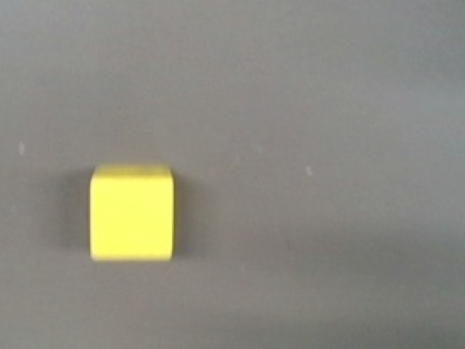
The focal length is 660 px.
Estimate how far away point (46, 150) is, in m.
0.441
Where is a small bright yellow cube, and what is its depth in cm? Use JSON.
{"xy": [130, 196], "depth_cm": 39.8}
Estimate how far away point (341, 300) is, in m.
0.451
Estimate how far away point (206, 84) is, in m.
0.432
